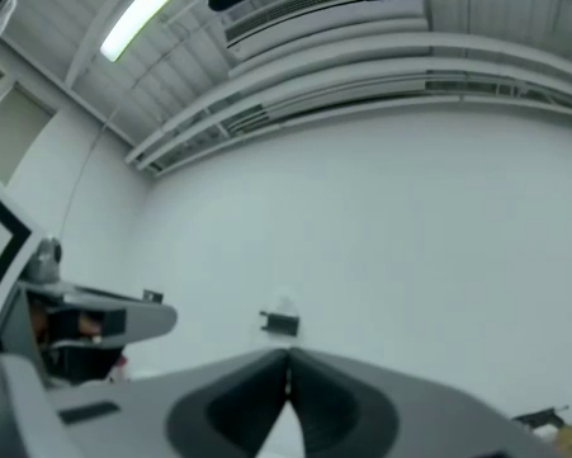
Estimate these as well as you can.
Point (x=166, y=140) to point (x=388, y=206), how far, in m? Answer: 2.55
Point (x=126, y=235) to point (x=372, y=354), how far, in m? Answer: 2.81
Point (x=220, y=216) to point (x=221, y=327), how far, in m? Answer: 0.81
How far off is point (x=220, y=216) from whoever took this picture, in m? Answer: 1.41
